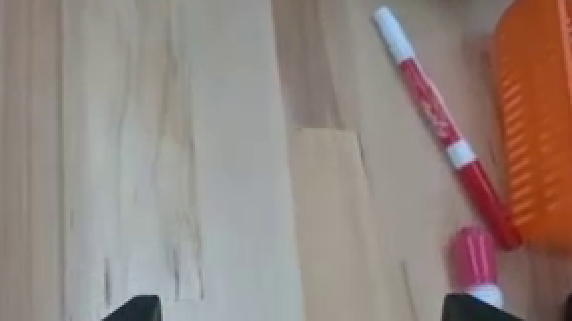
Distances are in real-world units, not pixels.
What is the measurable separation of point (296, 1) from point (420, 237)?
0.130m

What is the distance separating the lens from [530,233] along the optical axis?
0.315 meters

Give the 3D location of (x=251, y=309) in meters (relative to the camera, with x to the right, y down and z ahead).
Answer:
(-0.014, 0.060, 0.260)

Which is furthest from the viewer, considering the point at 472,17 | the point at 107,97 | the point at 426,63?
the point at 472,17

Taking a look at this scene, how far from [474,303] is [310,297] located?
177mm

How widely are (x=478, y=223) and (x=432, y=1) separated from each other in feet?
0.414

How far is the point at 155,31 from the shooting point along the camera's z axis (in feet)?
0.943

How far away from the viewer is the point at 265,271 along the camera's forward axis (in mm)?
268

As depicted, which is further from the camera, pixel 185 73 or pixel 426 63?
pixel 426 63

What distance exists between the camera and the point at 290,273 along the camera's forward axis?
0.895ft

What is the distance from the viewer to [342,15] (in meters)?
0.337

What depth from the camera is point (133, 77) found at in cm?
27.5

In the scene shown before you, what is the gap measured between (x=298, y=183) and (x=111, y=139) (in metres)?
0.083

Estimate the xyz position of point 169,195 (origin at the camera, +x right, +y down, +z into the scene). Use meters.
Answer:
(-0.048, 0.014, 0.262)

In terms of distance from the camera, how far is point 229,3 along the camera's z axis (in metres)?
0.310

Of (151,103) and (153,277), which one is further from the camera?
(151,103)

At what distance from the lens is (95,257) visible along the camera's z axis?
0.788 ft

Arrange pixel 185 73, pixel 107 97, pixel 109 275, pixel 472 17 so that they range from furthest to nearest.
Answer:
pixel 472 17
pixel 185 73
pixel 107 97
pixel 109 275

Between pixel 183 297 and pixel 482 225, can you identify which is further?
pixel 482 225

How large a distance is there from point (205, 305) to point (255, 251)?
0.106 ft

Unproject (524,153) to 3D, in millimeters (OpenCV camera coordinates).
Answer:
(116, -3, 328)

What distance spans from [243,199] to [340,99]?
7.5 centimetres

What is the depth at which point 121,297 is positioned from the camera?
0.239 metres
